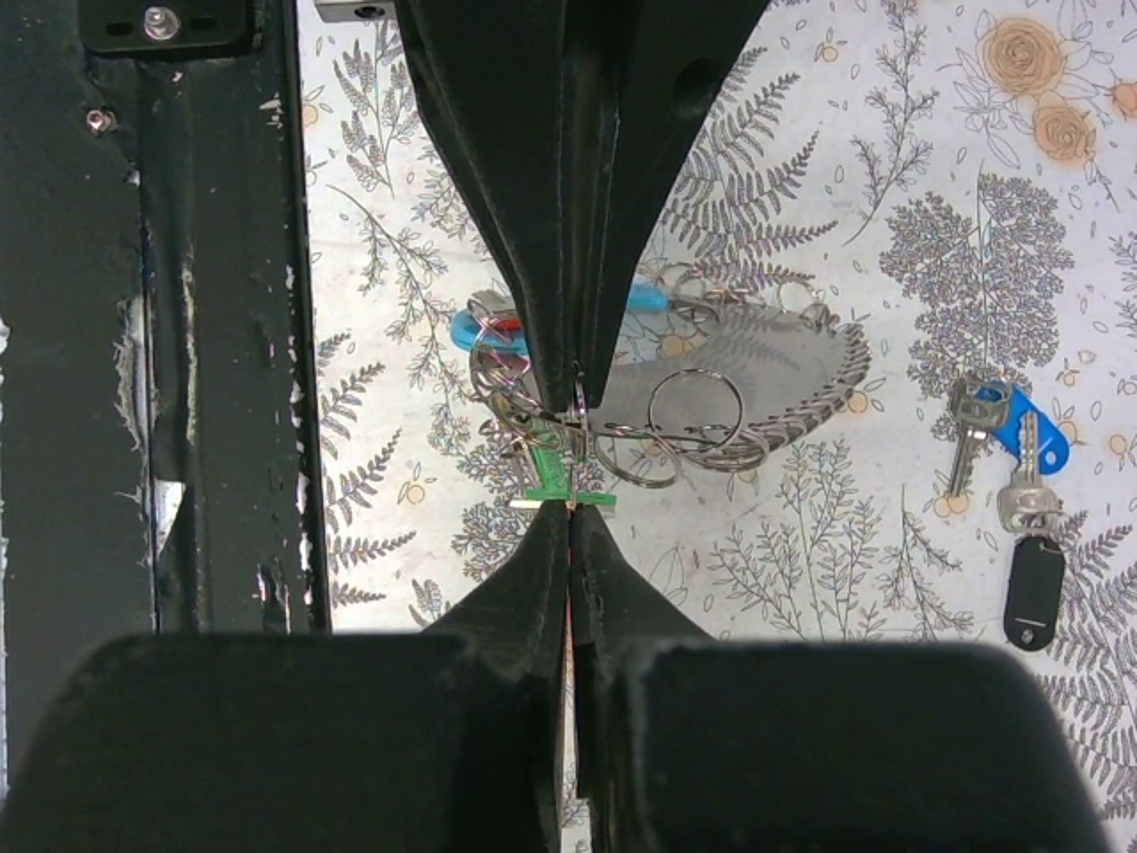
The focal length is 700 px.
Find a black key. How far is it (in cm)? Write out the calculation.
Location: (1040, 560)
Endpoints: (1026, 649), (1042, 536)
Apparent size = sqrt((1042 - 1026)^2 + (649 - 536)^2) = 114 px
True size ≈ 4.8 cm
Depth = focal length * true size / apparent size = 700 * 4.8 / 114 = 29.5 cm
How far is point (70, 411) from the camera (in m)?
0.28
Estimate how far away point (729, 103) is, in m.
0.31
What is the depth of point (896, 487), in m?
0.30
